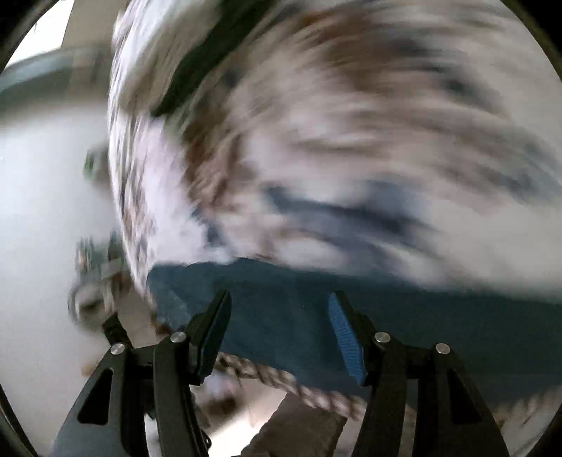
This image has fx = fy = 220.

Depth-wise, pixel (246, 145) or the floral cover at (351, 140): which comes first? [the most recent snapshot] Of pixel (246, 145) and the floral cover at (351, 140), nearest the camera position is the floral cover at (351, 140).
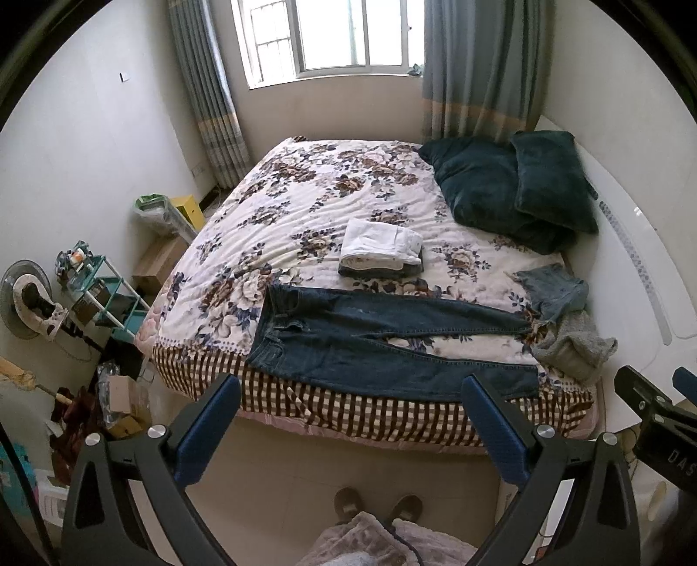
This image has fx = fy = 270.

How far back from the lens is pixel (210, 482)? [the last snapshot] The distance between the lens and pixel (210, 482) is 88.5cm.
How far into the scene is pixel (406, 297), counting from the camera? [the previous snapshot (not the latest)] From where the picture was taken, pixel (406, 297) is about 12.0cm away.
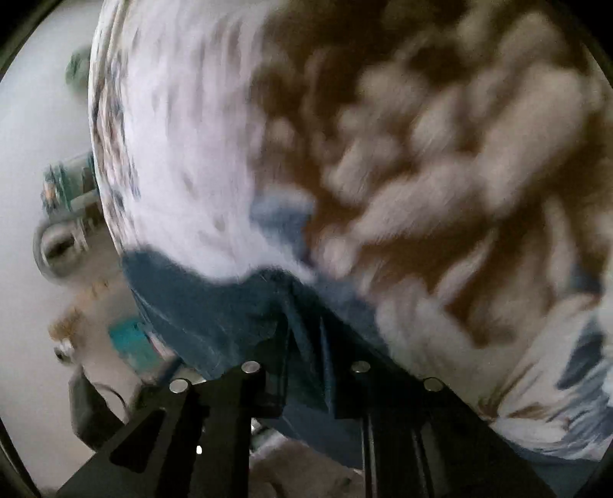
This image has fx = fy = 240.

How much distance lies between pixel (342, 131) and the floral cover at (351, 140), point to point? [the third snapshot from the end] The actual distance between pixel (342, 131) and the floral cover at (351, 140) is close to 0.8cm.
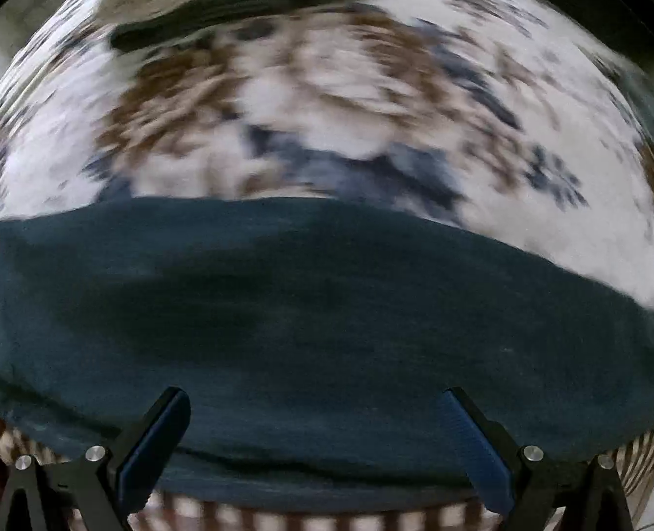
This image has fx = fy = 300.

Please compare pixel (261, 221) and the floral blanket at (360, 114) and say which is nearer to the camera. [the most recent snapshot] From the camera's viewpoint, the closer of pixel (261, 221) and the floral blanket at (360, 114) is pixel (261, 221).
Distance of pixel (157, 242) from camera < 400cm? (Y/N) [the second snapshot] Y
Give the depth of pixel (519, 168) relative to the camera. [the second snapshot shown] The z-distance from the camera to pixel (519, 168) is 97.9cm.
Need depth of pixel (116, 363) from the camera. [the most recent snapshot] In camera coordinates, pixel (116, 363) has a depth of 16.6cm.
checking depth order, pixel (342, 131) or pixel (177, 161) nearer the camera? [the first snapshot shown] Of pixel (342, 131) and pixel (177, 161), the one in front from the camera's view is pixel (342, 131).
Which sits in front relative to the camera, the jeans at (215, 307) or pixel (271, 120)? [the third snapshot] Out of the jeans at (215, 307) and pixel (271, 120), closest to the camera is pixel (271, 120).
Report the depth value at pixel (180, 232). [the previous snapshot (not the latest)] Measured from the camera, pixel (180, 232) is 16.3cm away.
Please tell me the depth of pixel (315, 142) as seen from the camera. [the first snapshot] The z-distance from the camera to pixel (315, 142) is 12.4cm.
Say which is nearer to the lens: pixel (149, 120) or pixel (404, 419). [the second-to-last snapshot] Looking at pixel (149, 120) and pixel (404, 419), the camera sits closer to pixel (404, 419).
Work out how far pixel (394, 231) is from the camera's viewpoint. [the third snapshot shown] The range from the camera to pixel (394, 231) is 7.3cm.
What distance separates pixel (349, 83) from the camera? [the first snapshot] The camera is separated from pixel (349, 83) by 10.0cm.
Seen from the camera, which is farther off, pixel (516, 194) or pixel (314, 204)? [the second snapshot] In terms of distance to the camera, between pixel (516, 194) and pixel (314, 204) the larger belongs to pixel (314, 204).
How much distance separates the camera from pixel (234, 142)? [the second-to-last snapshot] The photo places pixel (234, 142) at a depth of 9.3cm.
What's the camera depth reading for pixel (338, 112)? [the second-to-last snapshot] Looking through the camera, pixel (338, 112) is about 6.5cm away.
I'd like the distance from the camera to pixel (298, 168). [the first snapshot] The z-distance from the camera to pixel (298, 168) is 13.8cm.
